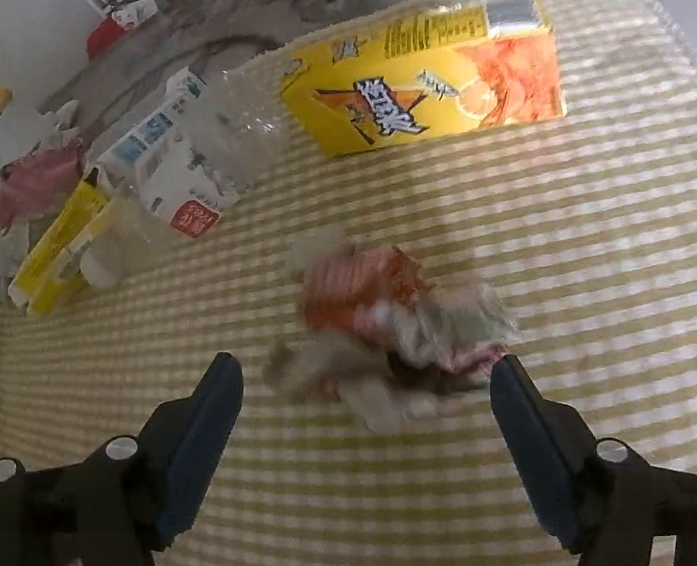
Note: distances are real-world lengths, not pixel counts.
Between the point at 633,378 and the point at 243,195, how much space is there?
229 millimetres

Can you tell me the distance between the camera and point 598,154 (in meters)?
0.17

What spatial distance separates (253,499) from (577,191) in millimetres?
199

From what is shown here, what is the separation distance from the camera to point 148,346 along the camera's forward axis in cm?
24.8

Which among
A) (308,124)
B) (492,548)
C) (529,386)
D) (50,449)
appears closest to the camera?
(529,386)

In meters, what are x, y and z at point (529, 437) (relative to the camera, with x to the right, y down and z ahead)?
(0.039, 0.034, 0.087)

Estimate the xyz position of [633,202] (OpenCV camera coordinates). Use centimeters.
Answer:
(12.1, -3.3, 15.8)

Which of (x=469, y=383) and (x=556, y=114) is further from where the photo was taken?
(x=556, y=114)

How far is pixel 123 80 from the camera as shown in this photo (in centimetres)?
48.6

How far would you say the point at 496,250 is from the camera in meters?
0.18

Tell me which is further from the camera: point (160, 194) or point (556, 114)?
point (160, 194)

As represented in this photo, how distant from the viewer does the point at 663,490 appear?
6.2 centimetres

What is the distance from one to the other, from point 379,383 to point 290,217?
0.11m

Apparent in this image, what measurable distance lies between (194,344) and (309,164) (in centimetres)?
12.1

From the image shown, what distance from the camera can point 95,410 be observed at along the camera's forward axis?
0.25m

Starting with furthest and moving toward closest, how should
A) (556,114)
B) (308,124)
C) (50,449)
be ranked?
(50,449) → (308,124) → (556,114)

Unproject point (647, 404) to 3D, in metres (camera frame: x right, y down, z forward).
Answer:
(0.107, 0.046, 0.129)

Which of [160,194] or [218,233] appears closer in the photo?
[160,194]

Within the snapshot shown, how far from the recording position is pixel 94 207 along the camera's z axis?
27.2cm

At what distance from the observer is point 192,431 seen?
0.279 feet

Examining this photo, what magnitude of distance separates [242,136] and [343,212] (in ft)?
0.22

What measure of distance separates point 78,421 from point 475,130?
1.011 feet

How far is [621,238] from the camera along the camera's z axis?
0.15m
